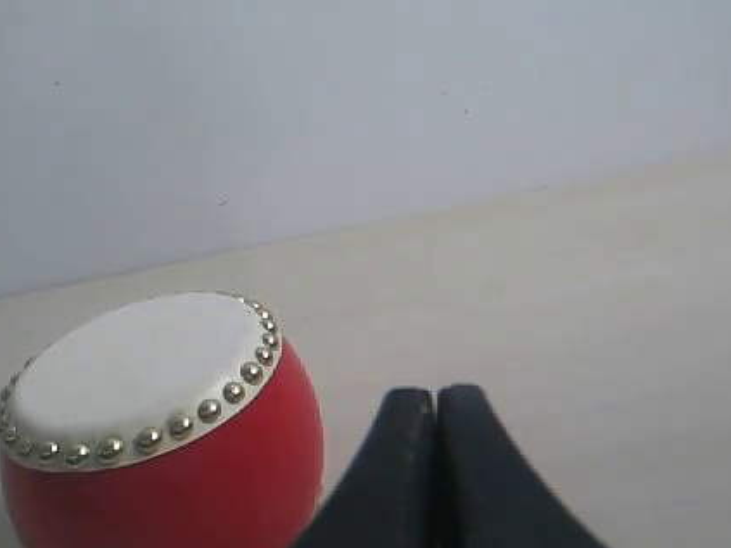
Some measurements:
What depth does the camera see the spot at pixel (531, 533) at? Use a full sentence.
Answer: The spot at pixel (531, 533) sits 8.0 centimetres from the camera.
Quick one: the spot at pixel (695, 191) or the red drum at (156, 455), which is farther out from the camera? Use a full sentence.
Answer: Between the red drum at (156, 455) and the spot at pixel (695, 191), the object deeper in the scene is the spot at pixel (695, 191).
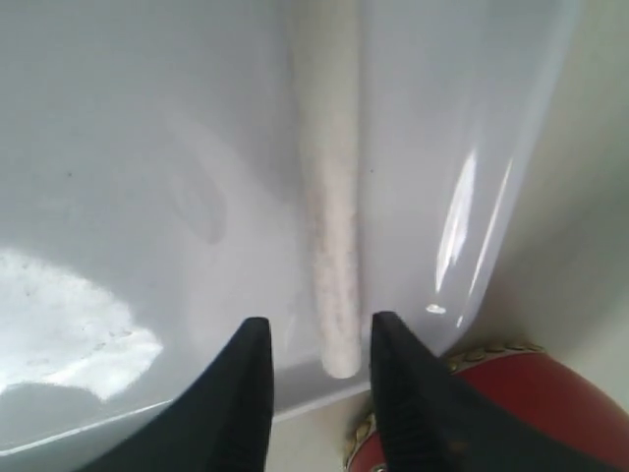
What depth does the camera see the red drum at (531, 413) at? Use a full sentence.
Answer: The red drum at (531, 413) sits 17.8 centimetres from the camera.
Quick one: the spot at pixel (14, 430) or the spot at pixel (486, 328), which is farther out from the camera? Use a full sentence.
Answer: Between the spot at pixel (486, 328) and the spot at pixel (14, 430), the object deeper in the scene is the spot at pixel (486, 328).
